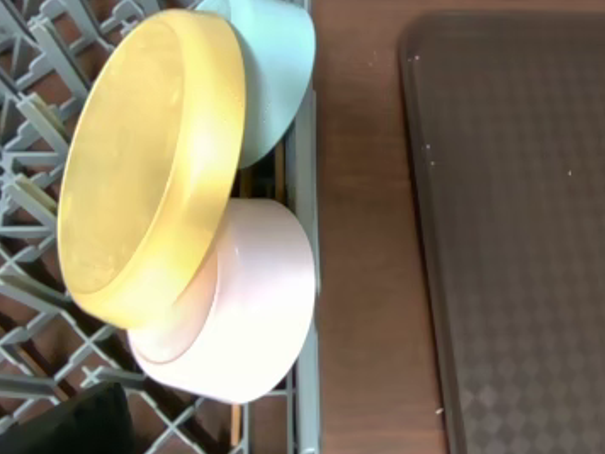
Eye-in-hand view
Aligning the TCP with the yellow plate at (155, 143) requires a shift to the left.
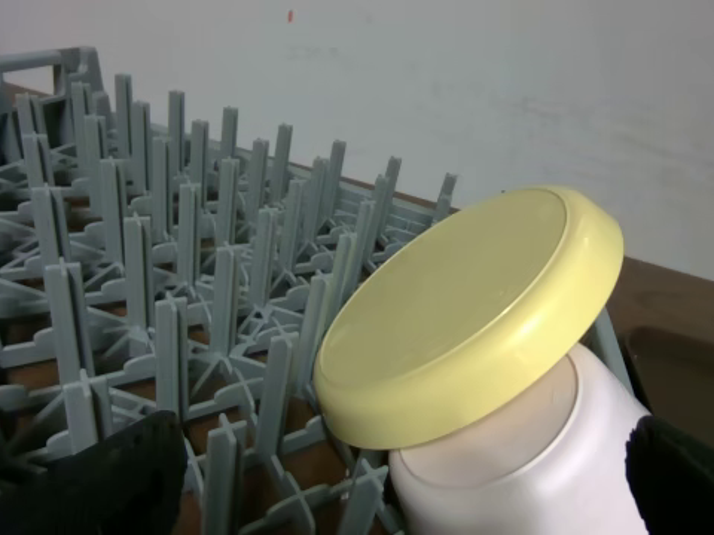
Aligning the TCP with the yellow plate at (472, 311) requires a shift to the right.
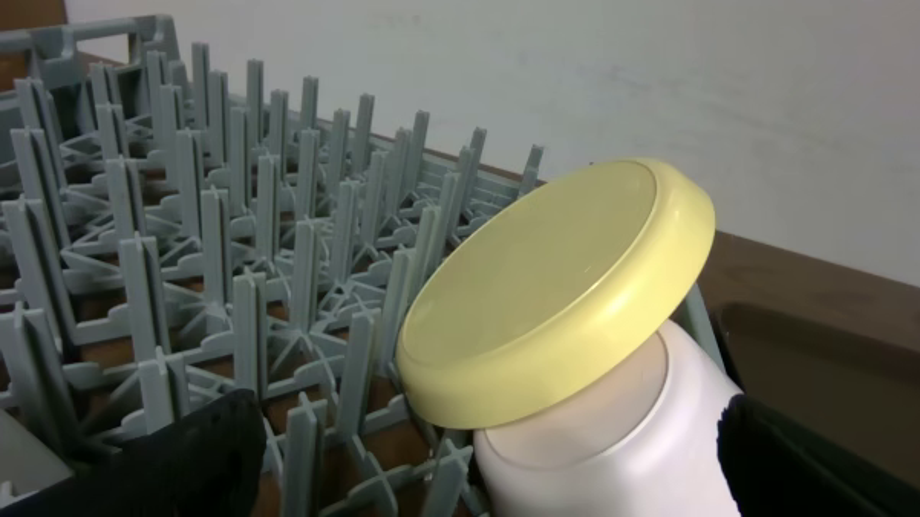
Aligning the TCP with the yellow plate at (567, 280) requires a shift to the right.
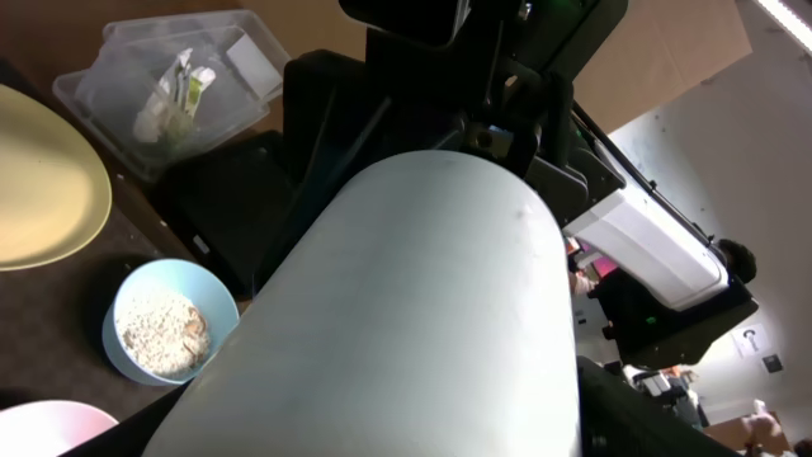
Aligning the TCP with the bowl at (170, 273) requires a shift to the left.
